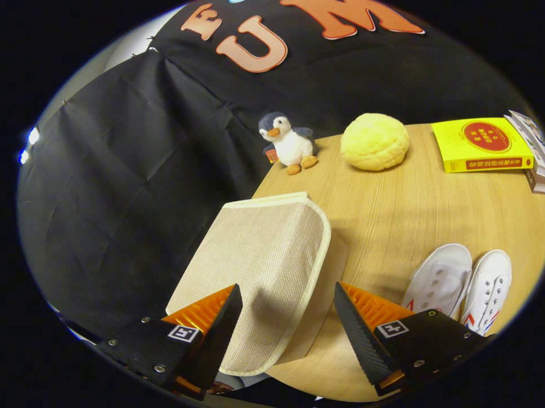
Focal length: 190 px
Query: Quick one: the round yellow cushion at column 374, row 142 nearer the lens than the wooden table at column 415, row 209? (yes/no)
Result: No
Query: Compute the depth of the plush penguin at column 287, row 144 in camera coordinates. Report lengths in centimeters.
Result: Its depth is about 53.1 centimeters.
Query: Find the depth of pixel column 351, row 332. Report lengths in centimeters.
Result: The camera is 8.1 centimeters from pixel column 351, row 332.
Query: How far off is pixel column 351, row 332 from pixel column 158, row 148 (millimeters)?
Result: Around 976 millimeters.
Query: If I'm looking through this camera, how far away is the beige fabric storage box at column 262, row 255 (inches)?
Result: Roughly 7.7 inches from the viewpoint.
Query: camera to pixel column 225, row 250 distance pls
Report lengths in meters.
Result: Around 0.242 meters.
